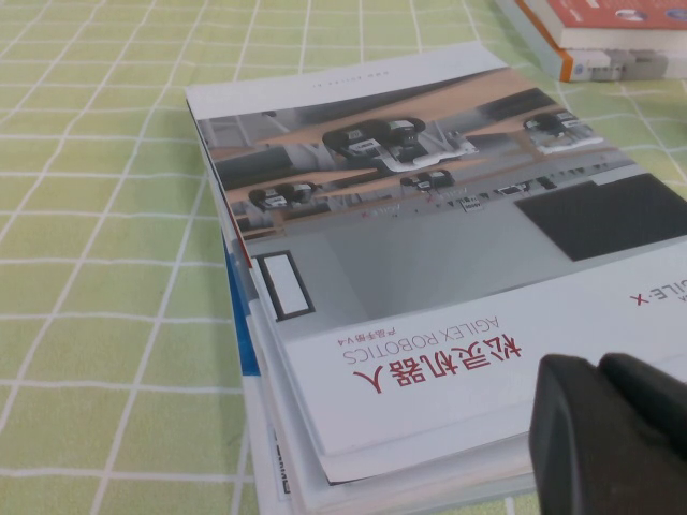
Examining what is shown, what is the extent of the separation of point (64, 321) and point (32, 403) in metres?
0.047

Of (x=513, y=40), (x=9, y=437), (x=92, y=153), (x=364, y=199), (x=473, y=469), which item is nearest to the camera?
(x=473, y=469)

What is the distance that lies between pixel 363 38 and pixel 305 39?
4.8 cm

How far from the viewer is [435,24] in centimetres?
56.1

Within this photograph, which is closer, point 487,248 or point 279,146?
point 487,248

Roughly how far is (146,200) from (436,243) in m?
0.180

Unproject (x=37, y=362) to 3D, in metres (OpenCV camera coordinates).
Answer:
(-0.137, 0.044, 0.292)

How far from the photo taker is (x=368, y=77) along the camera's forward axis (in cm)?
44.4

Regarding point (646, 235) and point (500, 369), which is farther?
point (646, 235)

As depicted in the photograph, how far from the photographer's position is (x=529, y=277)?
276mm

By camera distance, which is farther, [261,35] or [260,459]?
[261,35]

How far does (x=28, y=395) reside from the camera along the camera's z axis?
0.912 ft

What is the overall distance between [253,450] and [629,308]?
0.156 meters

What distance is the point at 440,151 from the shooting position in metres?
0.363

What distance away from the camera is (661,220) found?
30.2 centimetres

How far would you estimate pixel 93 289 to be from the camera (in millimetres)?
326

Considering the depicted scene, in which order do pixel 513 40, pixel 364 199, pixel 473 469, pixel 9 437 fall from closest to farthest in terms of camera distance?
pixel 473 469, pixel 9 437, pixel 364 199, pixel 513 40

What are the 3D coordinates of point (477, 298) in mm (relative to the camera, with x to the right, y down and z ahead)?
(53, 14, 266)

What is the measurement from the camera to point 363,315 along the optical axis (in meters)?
0.262

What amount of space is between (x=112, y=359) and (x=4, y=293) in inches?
3.09

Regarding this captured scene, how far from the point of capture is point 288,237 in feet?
1.006

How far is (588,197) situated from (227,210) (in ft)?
0.585

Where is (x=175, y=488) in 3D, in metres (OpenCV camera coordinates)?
(-0.063, 0.083, 0.244)
